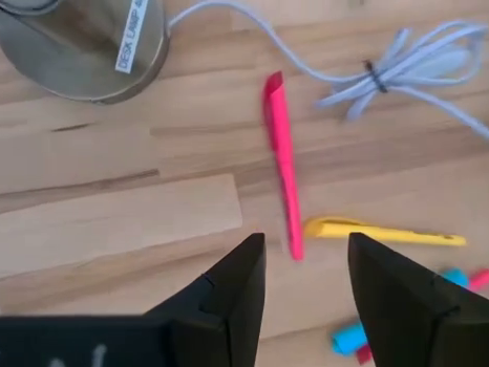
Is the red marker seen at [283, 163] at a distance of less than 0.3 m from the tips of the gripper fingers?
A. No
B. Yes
B. Yes
